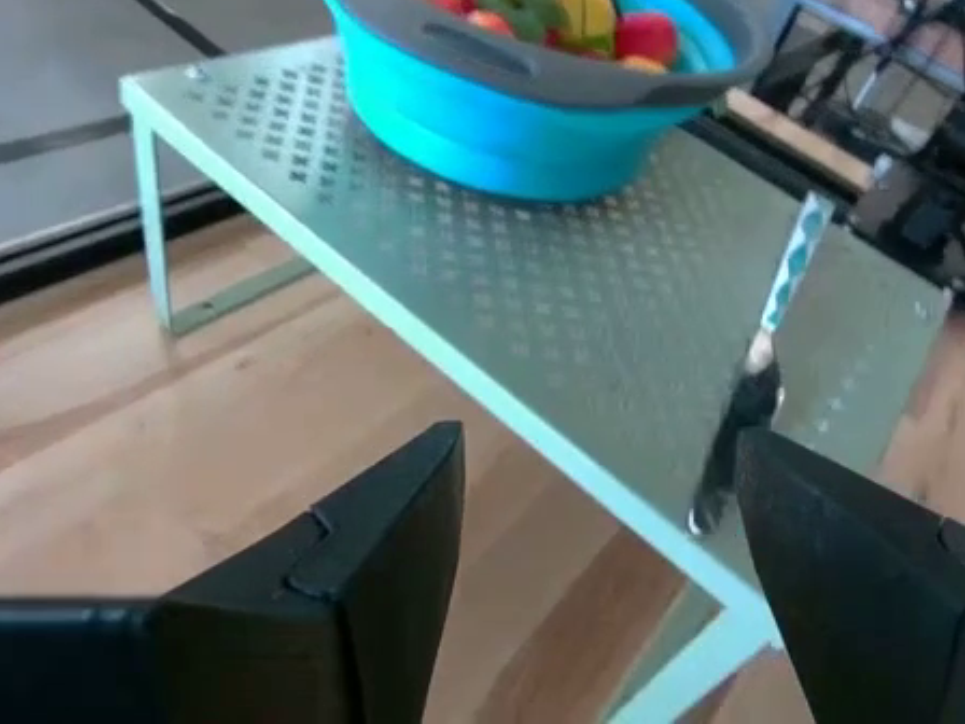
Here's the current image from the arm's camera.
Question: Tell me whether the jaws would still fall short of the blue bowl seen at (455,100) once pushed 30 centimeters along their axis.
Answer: nope

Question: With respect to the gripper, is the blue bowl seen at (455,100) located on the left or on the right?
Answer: Left, I think.

